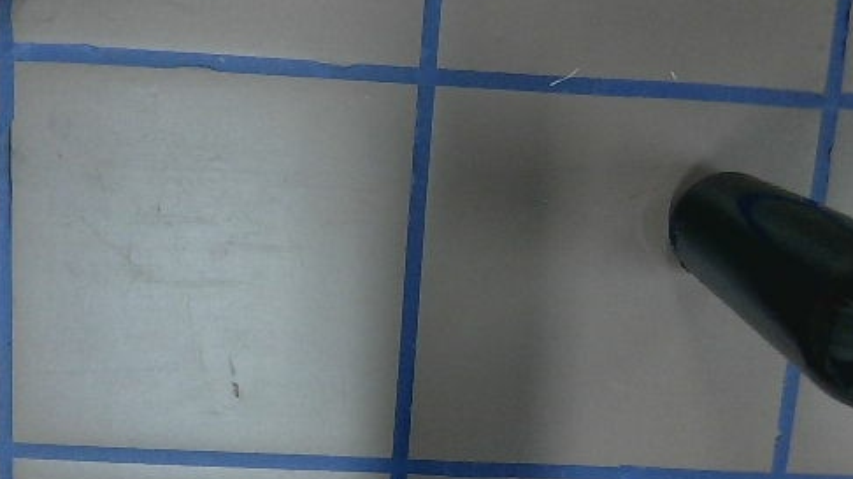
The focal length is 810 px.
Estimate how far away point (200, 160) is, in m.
0.473
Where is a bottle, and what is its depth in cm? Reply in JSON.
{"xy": [831, 286], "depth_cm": 32.8}
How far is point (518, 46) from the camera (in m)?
0.470
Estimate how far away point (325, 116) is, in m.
0.472
